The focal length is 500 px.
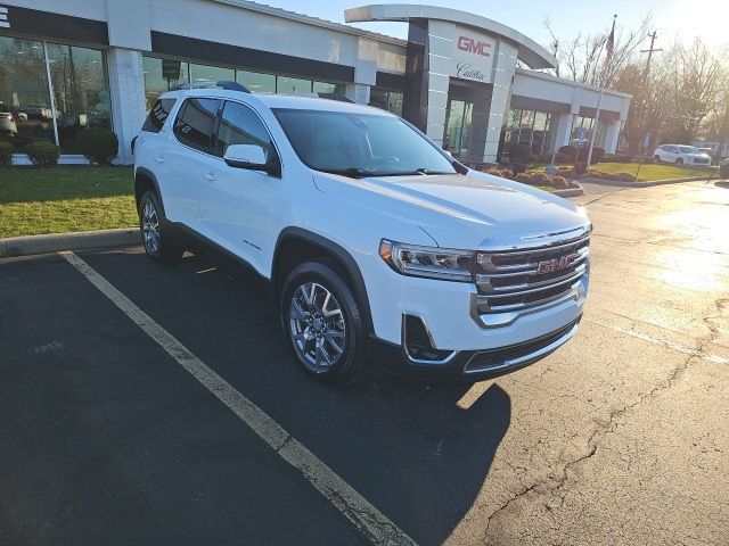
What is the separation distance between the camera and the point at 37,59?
1243cm

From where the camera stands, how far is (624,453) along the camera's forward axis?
309 cm

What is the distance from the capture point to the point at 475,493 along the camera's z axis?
2674mm

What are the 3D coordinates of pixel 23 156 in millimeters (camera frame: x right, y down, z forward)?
(-8410, -2878, 12398)

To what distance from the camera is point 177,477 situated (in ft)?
8.56

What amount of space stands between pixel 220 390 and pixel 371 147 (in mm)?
2300

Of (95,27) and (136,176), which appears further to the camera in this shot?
(95,27)

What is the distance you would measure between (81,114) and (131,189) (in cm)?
519

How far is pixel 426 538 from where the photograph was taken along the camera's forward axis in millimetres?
2357

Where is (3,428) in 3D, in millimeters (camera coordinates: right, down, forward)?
(-2064, 890, 2879)

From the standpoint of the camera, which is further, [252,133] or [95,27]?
[95,27]

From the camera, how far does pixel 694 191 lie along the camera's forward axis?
21.4 m

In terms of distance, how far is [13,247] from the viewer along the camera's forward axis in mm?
5836

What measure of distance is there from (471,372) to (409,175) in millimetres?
1706

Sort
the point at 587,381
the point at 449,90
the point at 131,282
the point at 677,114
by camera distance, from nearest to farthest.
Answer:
the point at 587,381 < the point at 131,282 < the point at 449,90 < the point at 677,114

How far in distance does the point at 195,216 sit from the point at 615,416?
12.9 feet

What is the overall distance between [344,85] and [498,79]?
8.22 metres

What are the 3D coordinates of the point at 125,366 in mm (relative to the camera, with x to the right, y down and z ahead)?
(-1733, 682, 3652)

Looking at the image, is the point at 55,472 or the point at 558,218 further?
the point at 558,218

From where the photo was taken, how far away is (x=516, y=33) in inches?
892

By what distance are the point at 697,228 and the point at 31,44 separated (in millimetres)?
16549

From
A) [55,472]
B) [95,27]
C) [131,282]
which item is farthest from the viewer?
[95,27]

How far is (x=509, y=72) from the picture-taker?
23500 millimetres
